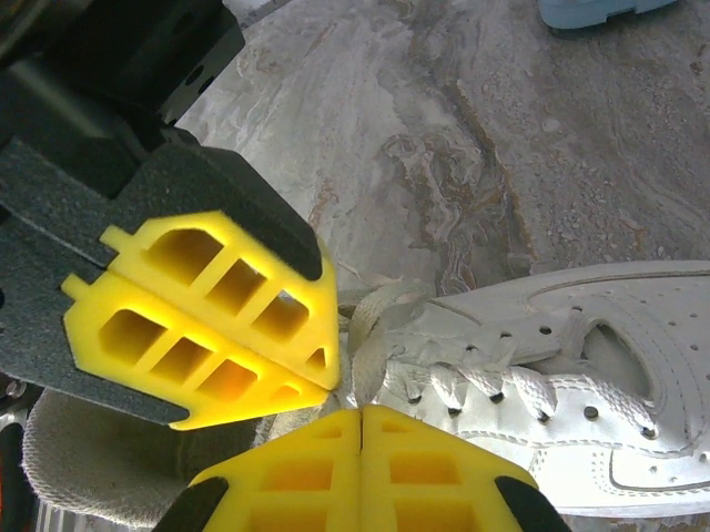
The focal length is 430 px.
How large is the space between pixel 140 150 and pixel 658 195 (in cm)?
24.2

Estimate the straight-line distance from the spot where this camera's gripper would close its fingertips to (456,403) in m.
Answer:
0.043

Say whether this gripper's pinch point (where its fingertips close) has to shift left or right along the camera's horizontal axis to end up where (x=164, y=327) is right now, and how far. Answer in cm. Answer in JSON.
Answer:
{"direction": "left", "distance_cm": 3.9}

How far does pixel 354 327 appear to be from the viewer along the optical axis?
0.126 m

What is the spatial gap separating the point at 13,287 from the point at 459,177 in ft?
0.804

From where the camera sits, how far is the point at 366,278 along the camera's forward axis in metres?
0.264

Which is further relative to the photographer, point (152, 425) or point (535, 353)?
point (152, 425)

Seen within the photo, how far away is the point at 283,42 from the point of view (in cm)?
45.5

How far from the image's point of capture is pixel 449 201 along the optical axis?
0.882 ft

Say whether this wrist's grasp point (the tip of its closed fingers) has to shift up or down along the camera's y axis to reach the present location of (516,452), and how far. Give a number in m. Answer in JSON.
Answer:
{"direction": "down", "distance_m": 0.020}

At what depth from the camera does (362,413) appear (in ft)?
0.285

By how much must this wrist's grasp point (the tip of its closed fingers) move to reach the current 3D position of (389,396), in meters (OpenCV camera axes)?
(0.009, 0.002, 0.032)

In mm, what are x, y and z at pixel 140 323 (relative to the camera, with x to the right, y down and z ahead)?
(-46, 12, 91)

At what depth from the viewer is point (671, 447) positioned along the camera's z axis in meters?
0.116

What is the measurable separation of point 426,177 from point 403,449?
0.770 ft

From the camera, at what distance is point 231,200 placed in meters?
0.077

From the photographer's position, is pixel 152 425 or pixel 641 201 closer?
pixel 152 425

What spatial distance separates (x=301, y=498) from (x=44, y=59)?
7.7cm

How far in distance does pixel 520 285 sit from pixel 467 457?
12.6 cm

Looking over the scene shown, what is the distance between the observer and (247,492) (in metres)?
0.061

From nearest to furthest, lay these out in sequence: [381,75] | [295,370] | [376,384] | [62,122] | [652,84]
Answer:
[62,122] < [295,370] < [376,384] < [652,84] < [381,75]

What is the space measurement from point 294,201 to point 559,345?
9.05 inches

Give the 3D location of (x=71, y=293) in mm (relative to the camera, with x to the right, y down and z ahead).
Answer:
(-50, 5, 75)

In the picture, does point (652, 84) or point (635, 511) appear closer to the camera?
point (635, 511)

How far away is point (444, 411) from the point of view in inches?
5.00

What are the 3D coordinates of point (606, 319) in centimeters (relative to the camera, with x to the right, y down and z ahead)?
(7.9, 1.7, 13.6)

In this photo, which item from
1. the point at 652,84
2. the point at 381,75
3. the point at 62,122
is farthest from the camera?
the point at 381,75
